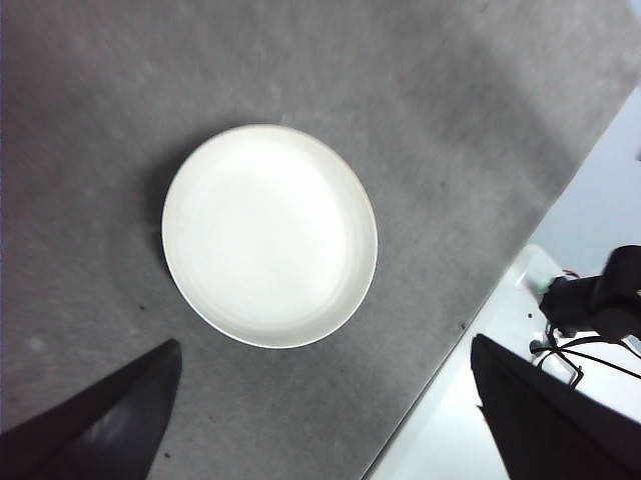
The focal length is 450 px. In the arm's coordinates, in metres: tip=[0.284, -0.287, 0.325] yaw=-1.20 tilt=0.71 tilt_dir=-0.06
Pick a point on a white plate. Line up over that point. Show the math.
White plate: pixel (270, 240)
Going straight down, the gripper lands at: (215, 364)
Error right in the image ~ 0.043 m
Error up in the image ~ 0.113 m
Image right, in the arm's axes = (cos(yaw), sin(yaw)) = (cos(-1.20), sin(-1.20)) = (0.362, -0.932)
Image up, in the arm's axes = (-sin(yaw), cos(yaw)) = (0.932, 0.362)
Move = error right * image right + error up * image up = 0.043 * (0.362, -0.932) + 0.113 * (0.932, 0.362) = (0.121, 0.001) m
Target = tip + move = (0.284, -0.287) + (0.121, 0.001) = (0.405, -0.286) m
Length of the move = sqrt(0.121**2 + 0.001**2) = 0.121 m
Already lined up (within 0.02 m)? 0.121 >= 0.02, so no
